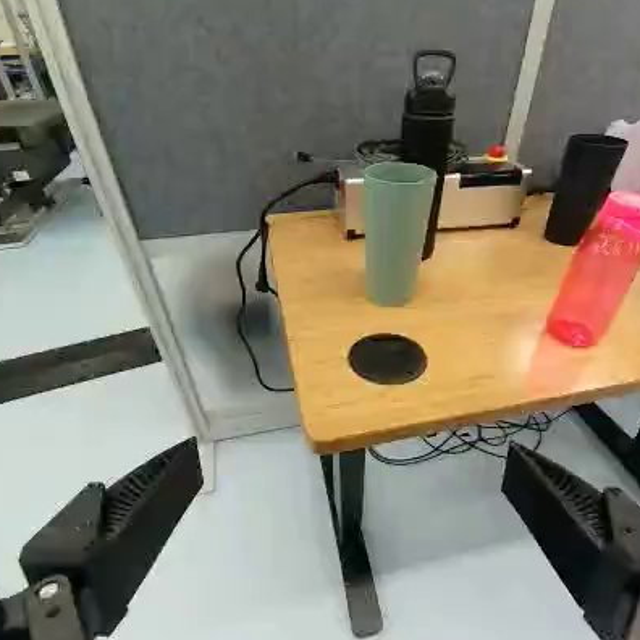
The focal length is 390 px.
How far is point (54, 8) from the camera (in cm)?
55.9
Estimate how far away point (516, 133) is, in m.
0.861
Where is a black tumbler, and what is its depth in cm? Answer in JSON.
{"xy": [592, 155], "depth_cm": 60.2}
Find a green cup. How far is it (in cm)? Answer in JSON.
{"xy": [398, 188], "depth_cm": 43.0}
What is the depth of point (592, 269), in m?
0.424
